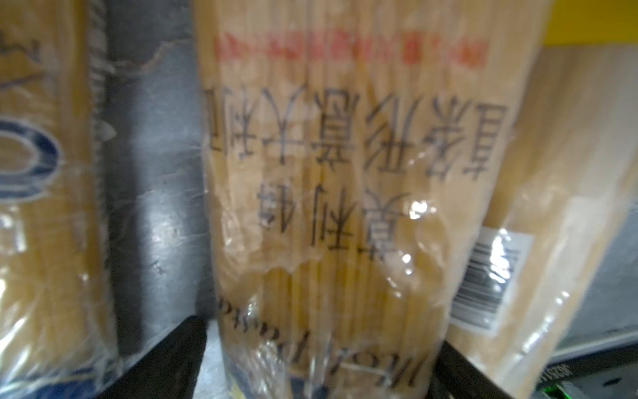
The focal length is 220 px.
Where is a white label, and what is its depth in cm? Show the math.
Location: (501, 248)
Opposite edges: (470, 330), (508, 231)
Apparent size = √((508 - 470)² + (330 - 231)²) = 106 px
Real size ≈ 3.6 cm
Depth = focal length × real size / apparent size = 220 × 3.6 / 106 = 7.5 cm
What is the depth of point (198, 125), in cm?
7.2
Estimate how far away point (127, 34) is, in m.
0.06
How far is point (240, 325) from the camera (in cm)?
6.9
